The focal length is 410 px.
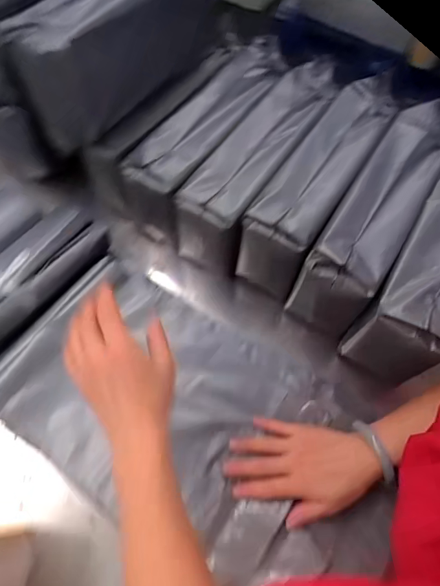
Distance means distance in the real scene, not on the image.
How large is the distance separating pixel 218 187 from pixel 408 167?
0.25m

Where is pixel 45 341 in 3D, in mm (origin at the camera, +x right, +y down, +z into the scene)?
(-214, 60, 498)

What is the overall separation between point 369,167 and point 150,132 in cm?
29.7

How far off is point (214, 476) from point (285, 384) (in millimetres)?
136

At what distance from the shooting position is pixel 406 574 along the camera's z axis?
228 mm

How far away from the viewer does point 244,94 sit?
597 millimetres

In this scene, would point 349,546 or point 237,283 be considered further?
point 237,283

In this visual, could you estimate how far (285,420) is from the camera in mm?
493

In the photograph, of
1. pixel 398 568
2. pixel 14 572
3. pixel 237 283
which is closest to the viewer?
pixel 398 568

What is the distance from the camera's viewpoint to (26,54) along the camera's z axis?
1.487 feet

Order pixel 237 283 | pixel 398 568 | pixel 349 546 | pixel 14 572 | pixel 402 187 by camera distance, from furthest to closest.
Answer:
pixel 237 283, pixel 402 187, pixel 349 546, pixel 14 572, pixel 398 568

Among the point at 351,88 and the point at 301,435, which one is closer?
the point at 301,435

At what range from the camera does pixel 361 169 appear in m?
0.53

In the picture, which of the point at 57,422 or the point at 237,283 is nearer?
the point at 57,422

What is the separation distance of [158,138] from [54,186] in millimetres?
244

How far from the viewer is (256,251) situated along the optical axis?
0.56 meters

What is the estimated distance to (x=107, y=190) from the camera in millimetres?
645

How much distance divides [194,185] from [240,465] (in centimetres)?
33.5

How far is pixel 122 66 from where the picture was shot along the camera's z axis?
72.8 cm

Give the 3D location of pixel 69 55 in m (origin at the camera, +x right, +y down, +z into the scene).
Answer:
(-0.162, -0.256, 0.438)

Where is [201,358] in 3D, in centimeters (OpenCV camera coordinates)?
(-2.3, 8.2, 51.5)

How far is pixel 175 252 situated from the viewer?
637 mm

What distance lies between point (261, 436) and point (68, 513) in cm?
24.9
